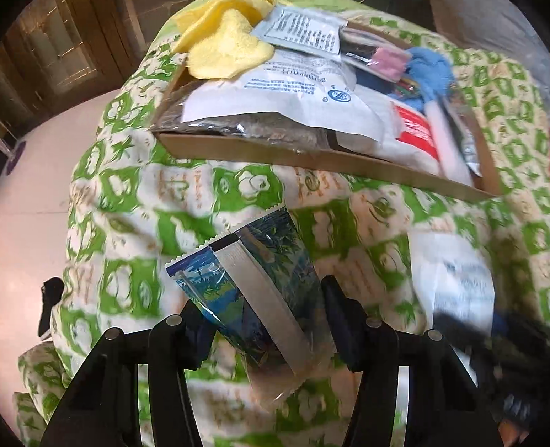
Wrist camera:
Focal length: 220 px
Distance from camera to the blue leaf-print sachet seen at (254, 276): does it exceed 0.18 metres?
No.
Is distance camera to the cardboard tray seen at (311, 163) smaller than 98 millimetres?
No.
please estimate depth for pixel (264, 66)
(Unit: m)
0.099 metres.
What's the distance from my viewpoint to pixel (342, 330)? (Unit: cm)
7.7 centimetres.
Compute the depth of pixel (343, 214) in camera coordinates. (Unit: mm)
144 millimetres.
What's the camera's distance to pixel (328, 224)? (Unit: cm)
14.1 centimetres.
